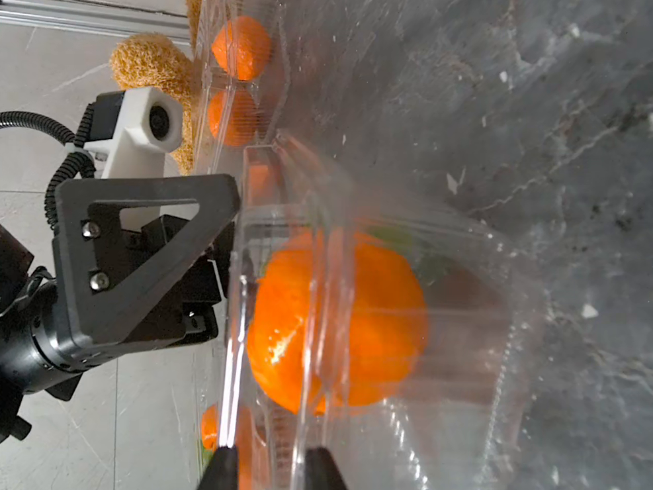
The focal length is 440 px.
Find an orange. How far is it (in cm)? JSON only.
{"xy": [243, 42], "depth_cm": 42.2}
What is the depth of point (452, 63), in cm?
18.0
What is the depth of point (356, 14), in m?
0.268
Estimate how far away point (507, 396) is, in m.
0.149
